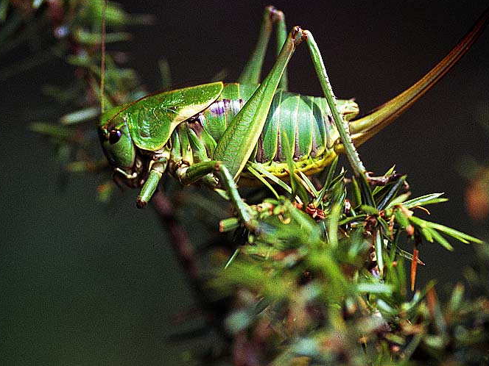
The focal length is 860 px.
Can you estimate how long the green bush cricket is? Approx. 4.5 cm
